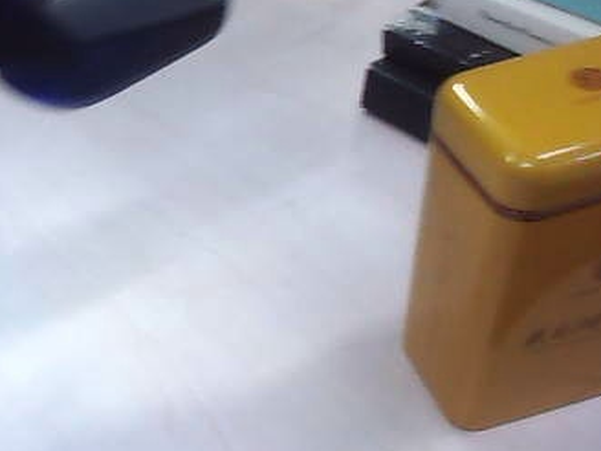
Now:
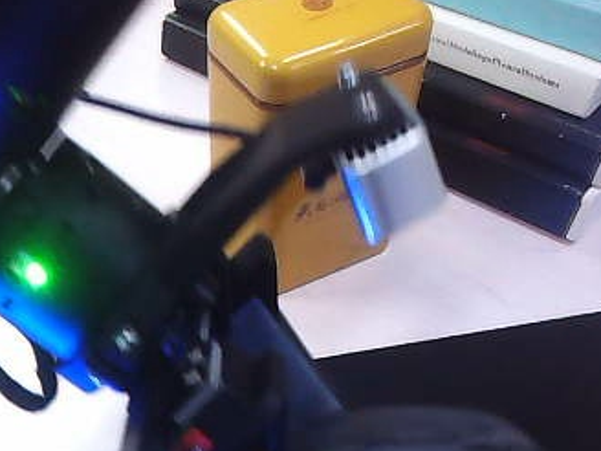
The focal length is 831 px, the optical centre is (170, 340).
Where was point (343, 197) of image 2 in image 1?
[594, 322]
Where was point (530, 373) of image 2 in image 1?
out of view
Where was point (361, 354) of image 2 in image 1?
out of view
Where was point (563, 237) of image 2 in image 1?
out of view
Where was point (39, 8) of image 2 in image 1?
moved
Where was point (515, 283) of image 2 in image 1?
out of view
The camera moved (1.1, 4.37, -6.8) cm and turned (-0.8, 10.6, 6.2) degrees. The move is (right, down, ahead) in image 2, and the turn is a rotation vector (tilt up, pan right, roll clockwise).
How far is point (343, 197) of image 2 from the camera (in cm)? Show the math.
Match in image 1: (594, 322)
Lens distortion: small
With the camera's turn undone = (594, 322) rotated by (0.8, -10.6, -6.2) degrees = (411, 278)
Shift in y = 278 - 197 = 81 px
Pixels from centre = 278 - 340 = -62 px
Depth = (focal length · move down - pixels from centre · move ahead) / shift = (831 · 4.37 - (-62) · (-6.8)) / 81 = (3631.47 - 421.6) / 81 = 3209.87 / 81 = 39.6 cm
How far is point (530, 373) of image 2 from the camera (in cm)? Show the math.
Match in image 1: out of view, so can't triangulate
Depth ≈ 38.8 cm
